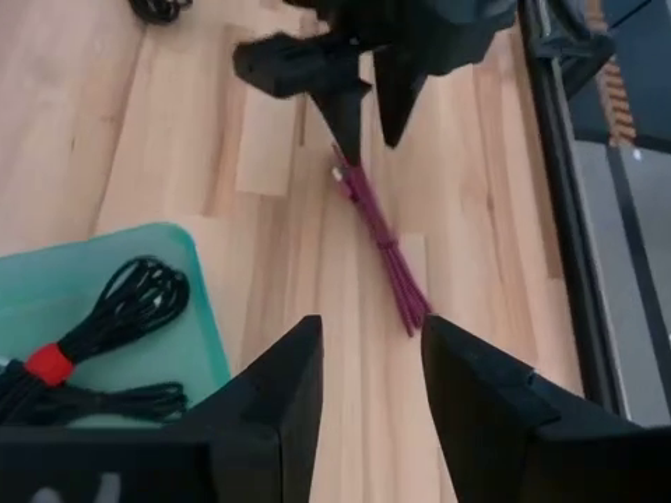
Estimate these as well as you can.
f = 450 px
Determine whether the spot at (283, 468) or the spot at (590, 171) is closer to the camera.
The spot at (283, 468).
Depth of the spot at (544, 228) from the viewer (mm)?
416 millimeters.
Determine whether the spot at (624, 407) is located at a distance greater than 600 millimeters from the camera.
No.
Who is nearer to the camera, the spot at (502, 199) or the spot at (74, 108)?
The spot at (74, 108).
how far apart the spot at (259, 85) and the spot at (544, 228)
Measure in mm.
296 millimeters.
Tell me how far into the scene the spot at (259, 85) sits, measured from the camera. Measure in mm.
250 millimeters.
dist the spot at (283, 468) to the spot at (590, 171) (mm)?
1857 millimeters.
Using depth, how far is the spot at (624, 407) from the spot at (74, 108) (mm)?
494 millimeters.
